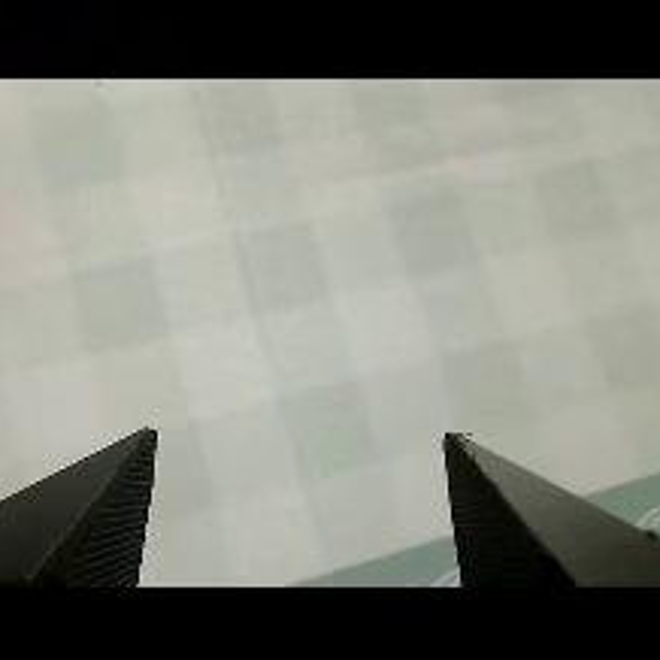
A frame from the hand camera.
Query: Need the farther of the surface at 410,125 and the surface at 68,376 from the camera.
Result: the surface at 410,125
Query: depth from camera for the surface at 404,443
In centimetres, please.
Result: 33.9 cm
Query: Looking at this photo, what's the depth of the surface at 177,516, in centimetres?
Result: 31.8 cm
Query: If I'm looking through this camera, how far away is the surface at 407,437, in centimetres?
Result: 33.9 cm
Query: Estimate how far from the lens the surface at 307,482 is. In centimetres, please.
Result: 32.9 cm
